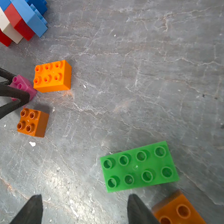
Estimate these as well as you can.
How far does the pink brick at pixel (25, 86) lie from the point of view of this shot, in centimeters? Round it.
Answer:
roughly 21 cm
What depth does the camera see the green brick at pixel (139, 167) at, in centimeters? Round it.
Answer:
roughly 15 cm
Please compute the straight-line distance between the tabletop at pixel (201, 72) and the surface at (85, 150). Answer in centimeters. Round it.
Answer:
roughly 14 cm
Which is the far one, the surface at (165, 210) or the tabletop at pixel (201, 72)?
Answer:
the tabletop at pixel (201, 72)
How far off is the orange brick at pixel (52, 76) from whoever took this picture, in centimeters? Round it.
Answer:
roughly 19 cm
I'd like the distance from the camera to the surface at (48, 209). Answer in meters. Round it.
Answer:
roughly 0.18 m
